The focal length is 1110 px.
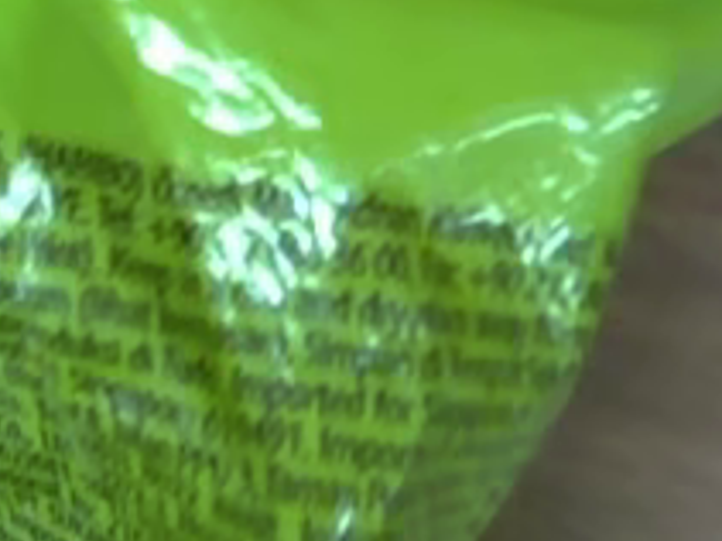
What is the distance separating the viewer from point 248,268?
0.253 ft

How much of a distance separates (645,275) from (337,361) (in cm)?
2.7

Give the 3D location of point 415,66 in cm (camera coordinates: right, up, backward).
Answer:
(0.3, 1.4, -8.0)

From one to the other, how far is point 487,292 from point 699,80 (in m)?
0.022

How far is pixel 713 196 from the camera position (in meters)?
0.091

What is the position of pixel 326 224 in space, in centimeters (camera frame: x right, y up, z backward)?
(-0.3, 0.3, -7.7)

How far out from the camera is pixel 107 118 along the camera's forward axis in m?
0.077

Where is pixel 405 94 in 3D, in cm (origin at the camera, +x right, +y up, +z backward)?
(0.2, 1.2, -8.0)

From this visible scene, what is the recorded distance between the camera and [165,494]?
0.079 meters

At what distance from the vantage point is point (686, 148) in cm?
9.0

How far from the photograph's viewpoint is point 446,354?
8.0 cm

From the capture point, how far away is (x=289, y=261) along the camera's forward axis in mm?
77

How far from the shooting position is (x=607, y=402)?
0.311ft

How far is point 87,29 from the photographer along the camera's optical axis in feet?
0.256
